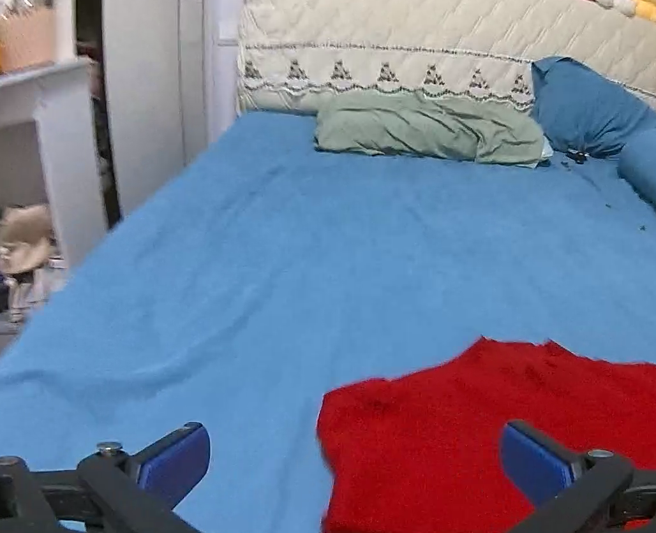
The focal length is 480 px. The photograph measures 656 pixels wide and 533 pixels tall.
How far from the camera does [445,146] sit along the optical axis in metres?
1.175

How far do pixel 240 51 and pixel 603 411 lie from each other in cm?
151.8

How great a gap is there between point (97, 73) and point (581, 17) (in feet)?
5.041

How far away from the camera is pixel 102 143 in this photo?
3.170 ft

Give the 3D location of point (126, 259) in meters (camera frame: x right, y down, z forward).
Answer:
(-0.289, -0.016, 0.631)

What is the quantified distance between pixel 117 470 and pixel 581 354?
21.00 inches

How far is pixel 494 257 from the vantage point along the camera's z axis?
2.289 ft

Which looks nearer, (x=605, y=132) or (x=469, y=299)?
(x=469, y=299)

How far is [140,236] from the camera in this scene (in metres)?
0.693

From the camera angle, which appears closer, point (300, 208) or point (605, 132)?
point (300, 208)

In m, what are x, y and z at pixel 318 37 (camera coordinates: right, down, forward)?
(-0.040, -0.773, 1.449)

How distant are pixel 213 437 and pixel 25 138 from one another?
27.97 inches

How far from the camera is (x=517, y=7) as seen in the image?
53.37 inches

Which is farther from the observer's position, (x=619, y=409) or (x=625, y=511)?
(x=619, y=409)

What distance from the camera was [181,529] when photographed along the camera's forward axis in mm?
65

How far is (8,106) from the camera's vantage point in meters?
0.643

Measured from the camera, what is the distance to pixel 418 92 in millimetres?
1453

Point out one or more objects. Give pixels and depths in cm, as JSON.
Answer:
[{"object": "red knit garment", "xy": [488, 426], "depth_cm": 38.4}, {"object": "blue bed sheet", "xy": [360, 259], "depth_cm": 67.6}, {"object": "blue pillow", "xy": [583, 106], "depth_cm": 131.5}, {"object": "green pillow", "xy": [425, 132], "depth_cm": 118.4}]
